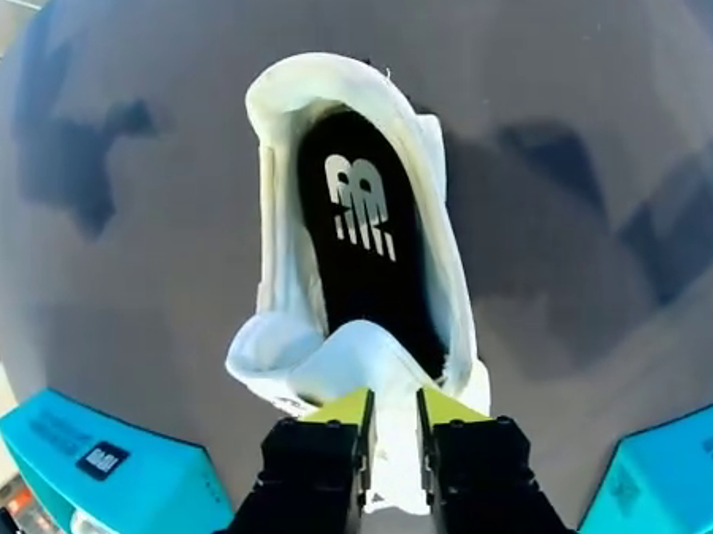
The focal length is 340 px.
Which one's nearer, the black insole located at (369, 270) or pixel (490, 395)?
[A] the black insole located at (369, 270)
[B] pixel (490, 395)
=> A
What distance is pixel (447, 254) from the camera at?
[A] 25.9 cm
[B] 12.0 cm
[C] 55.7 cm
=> B
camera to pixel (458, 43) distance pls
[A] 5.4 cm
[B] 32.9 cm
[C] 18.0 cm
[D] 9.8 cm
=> C
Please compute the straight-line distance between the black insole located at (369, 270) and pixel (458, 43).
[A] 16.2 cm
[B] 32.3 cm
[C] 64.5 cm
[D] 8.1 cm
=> A
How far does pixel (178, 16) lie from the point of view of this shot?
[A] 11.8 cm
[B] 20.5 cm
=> B
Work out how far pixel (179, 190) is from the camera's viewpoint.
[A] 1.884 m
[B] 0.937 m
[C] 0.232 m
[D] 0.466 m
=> C
